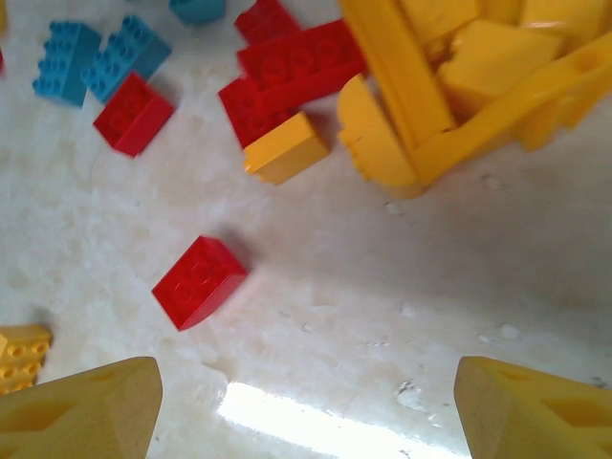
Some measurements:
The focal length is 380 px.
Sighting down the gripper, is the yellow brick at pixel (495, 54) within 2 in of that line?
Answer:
no
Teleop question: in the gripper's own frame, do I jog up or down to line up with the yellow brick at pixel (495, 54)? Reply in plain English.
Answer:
For pointing at the yellow brick at pixel (495, 54), the required vertical shift in the tool frame is up.
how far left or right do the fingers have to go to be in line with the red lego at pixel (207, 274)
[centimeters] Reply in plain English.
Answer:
Lining my fingers up with the red lego at pixel (207, 274) takes a sideways move of 6 cm to the left.
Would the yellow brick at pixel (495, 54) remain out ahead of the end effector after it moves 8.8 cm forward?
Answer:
yes
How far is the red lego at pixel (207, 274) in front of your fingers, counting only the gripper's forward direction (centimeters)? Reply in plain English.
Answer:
Along the gripper's pointing direction, the red lego at pixel (207, 274) lies ahead of the fingertips by 11 cm.
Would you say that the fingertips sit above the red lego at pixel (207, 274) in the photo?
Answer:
No.
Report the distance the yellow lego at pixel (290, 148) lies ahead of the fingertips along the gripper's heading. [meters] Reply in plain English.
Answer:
Moving straight along its axis, the tool tip reaches the level of the yellow lego at pixel (290, 148) after 0.13 m.
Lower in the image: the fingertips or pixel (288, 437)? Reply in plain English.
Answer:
In the image, pixel (288, 437) appears lower than the fingertips.
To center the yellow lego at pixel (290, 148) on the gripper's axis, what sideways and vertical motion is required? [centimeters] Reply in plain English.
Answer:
To center the yellow lego at pixel (290, 148) on the tool axis, the gripper moves 1 cm to the left and 3 cm up.
